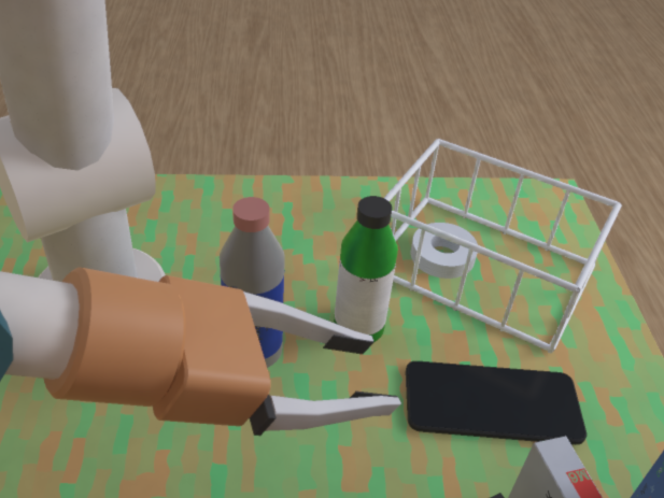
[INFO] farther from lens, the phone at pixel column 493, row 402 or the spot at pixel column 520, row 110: the spot at pixel column 520, row 110
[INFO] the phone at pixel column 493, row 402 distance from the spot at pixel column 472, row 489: 8.8 cm
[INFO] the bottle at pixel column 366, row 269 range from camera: 63.7 cm
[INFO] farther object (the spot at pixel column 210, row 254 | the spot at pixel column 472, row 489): the spot at pixel column 210, row 254
